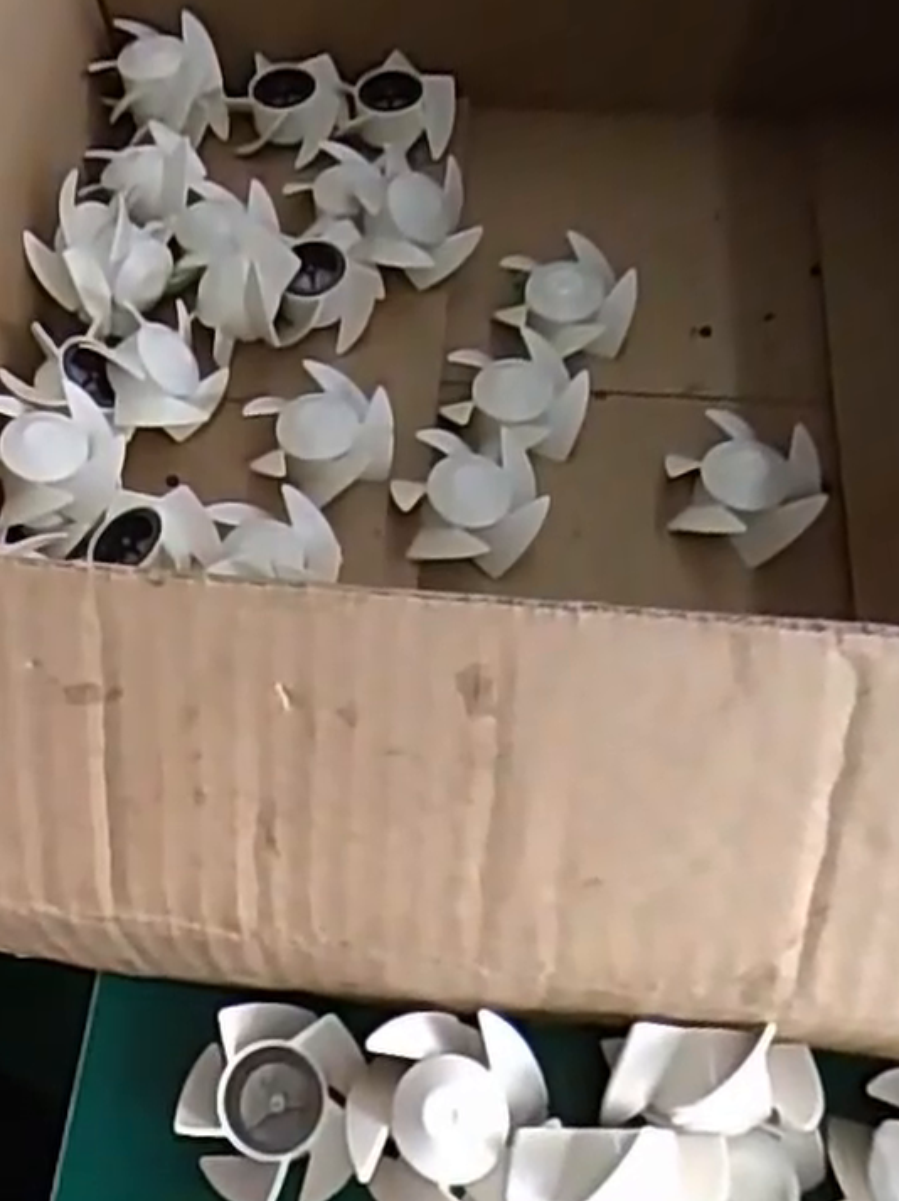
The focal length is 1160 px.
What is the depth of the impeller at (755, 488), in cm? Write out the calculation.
Opposite edges: (666, 475), (821, 475)
True span ≈ 4.5 cm
Span in the image = 821 - 666 = 155 px
Depth = focal length * true span / span in the image = 1160 * 4.5 / 155 = 33.7 cm
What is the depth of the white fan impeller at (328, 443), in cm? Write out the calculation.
Opposite edges: (244, 414), (393, 414)
True span ≈ 4.5 cm
Span in the image = 393 - 244 = 149 px
Depth = focal length * true span / span in the image = 1160 * 4.5 / 149 = 35.0 cm
